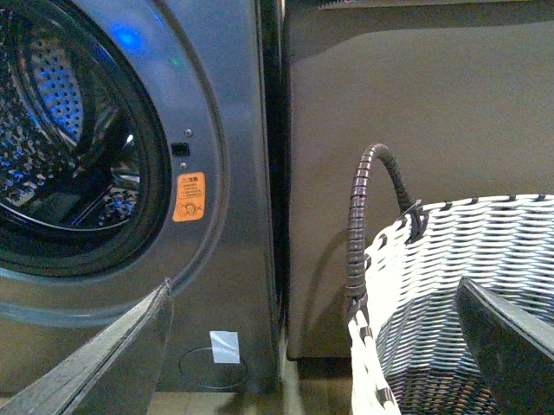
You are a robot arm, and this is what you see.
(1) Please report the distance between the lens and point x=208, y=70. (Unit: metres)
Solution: 0.32 m
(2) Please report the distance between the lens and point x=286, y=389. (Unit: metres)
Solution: 0.60 m
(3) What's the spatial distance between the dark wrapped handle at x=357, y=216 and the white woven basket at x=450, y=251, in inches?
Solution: 8 in
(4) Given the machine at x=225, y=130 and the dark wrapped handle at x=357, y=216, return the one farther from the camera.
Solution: the machine
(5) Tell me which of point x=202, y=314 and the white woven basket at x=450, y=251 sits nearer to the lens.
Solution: the white woven basket at x=450, y=251
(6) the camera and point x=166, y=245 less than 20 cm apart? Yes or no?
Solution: no
